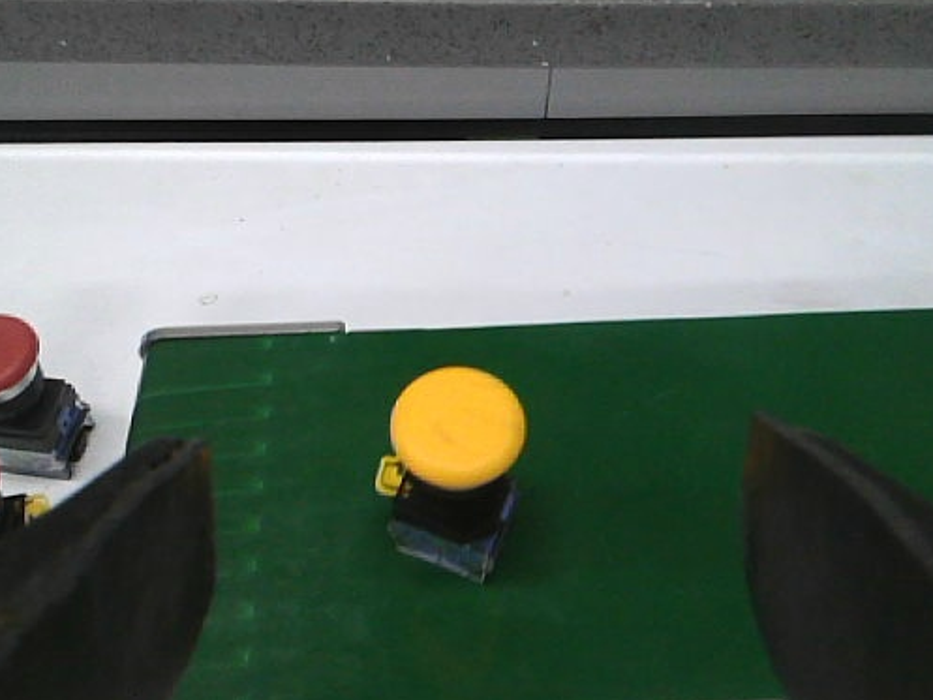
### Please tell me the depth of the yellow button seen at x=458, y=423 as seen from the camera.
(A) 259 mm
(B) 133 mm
(A) 259 mm

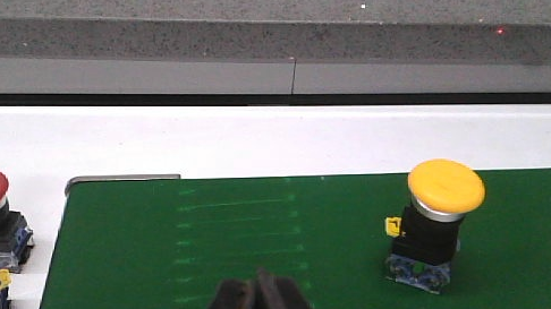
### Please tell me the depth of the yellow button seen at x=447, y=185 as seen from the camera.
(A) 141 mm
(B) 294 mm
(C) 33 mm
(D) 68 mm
(B) 294 mm

